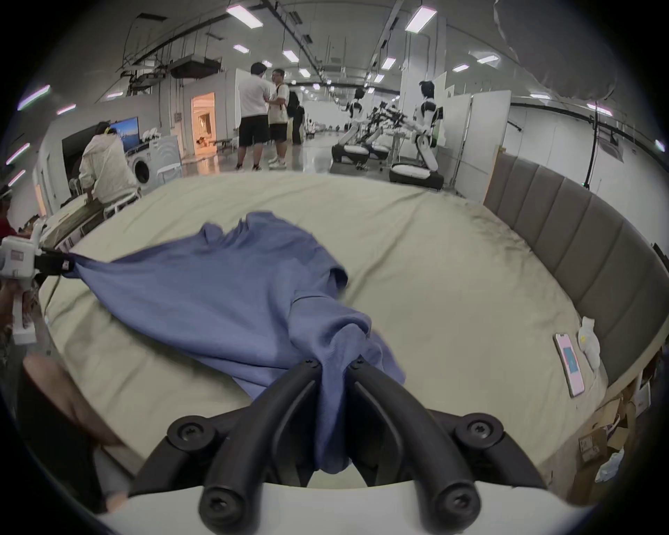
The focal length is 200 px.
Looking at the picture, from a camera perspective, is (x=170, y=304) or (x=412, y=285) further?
(x=412, y=285)

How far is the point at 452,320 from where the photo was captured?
287 millimetres

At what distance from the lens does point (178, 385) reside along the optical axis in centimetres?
16.5

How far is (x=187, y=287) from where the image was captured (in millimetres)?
200

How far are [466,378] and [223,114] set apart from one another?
27.027 ft

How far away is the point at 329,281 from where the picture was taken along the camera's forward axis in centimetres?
25.0

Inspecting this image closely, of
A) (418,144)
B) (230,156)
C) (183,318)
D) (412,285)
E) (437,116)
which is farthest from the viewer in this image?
(230,156)

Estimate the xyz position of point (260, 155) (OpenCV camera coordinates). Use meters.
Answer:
(-1.122, -1.706, 2.567)

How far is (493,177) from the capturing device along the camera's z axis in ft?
2.602

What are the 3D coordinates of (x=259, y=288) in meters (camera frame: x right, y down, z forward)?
(-0.088, 0.024, 0.222)

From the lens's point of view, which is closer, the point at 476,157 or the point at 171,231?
the point at 171,231

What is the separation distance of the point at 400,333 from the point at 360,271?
0.141 metres

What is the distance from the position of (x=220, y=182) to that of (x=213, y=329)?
0.922 m

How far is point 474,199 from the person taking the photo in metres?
2.284

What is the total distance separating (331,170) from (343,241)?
303.3cm

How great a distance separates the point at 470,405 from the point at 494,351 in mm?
114

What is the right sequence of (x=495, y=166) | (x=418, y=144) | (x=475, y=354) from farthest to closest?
(x=418, y=144), (x=495, y=166), (x=475, y=354)

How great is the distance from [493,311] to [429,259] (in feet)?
0.601

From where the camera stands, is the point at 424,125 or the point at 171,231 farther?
the point at 424,125

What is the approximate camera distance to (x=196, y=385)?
0.563 ft

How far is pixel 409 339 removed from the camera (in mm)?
259

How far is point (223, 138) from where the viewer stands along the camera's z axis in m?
5.361

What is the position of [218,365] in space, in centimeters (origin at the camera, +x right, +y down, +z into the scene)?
(-10.6, 8.9, 14.7)
